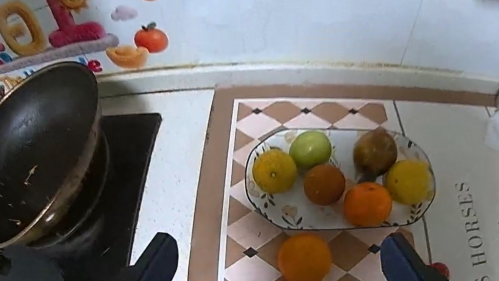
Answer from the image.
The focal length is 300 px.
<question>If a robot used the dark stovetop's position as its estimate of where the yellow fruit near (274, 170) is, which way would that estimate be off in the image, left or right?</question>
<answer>left</answer>
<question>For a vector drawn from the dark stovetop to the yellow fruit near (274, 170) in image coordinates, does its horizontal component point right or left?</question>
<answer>right</answer>
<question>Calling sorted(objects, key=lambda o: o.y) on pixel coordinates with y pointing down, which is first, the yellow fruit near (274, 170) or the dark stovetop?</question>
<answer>the yellow fruit</answer>
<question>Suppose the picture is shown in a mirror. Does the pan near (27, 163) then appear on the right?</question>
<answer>yes</answer>
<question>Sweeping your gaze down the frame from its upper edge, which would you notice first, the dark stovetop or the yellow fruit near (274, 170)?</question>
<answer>the yellow fruit</answer>
